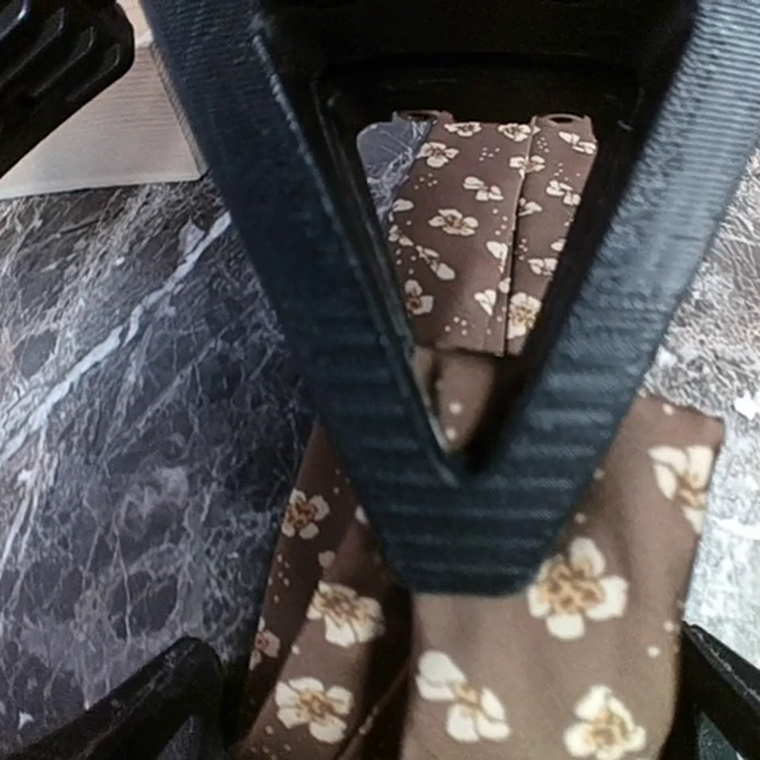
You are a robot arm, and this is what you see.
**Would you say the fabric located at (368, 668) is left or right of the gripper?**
It's left for the fabric.

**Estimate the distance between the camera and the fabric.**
It's roughly 6.8 centimeters from the lens.

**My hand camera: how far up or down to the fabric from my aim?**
Moving 2.3 centimeters up aligns it.

